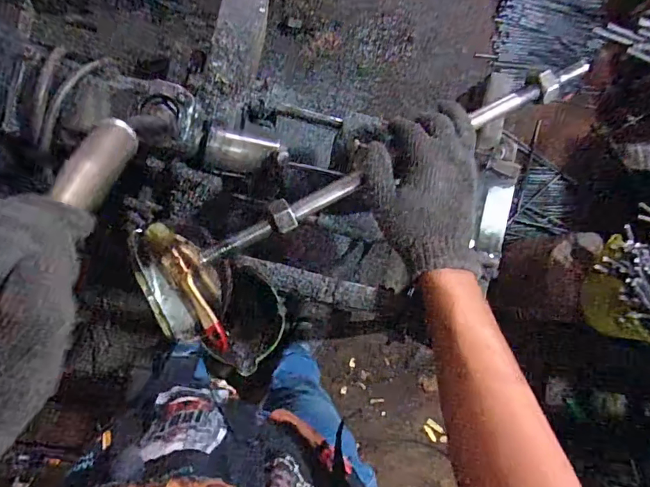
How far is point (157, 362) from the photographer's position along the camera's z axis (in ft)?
1.867

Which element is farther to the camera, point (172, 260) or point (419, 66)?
point (419, 66)

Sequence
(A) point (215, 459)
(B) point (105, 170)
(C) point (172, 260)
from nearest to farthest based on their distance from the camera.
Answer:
1. (B) point (105, 170)
2. (A) point (215, 459)
3. (C) point (172, 260)

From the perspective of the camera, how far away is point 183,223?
59.0cm

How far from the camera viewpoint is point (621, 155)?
139.5cm

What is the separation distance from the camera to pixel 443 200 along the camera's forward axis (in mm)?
409

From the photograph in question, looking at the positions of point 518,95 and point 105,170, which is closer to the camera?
point 105,170

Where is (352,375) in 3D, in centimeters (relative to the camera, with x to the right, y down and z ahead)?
(7.9, 38.6, 137.1)

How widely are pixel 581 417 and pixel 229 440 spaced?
1.296m

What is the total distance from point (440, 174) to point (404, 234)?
0.200 ft

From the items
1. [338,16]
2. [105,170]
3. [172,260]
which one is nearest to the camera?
[105,170]

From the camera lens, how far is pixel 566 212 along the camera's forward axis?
1459mm

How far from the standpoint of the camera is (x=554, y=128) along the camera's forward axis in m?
1.527

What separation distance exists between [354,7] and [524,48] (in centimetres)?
53.7

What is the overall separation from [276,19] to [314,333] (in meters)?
0.868

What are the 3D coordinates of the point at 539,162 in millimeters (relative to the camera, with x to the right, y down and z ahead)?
(675, -256, 1481)

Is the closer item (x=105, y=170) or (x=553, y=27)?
(x=105, y=170)

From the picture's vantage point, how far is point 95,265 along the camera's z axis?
554 mm

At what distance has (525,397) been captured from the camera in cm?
35.4

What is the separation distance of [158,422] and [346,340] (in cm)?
92.8

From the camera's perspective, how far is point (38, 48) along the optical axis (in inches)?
19.38

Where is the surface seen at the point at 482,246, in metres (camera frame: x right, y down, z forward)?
(0.230, 0.005, 0.688)

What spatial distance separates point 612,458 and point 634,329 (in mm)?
531
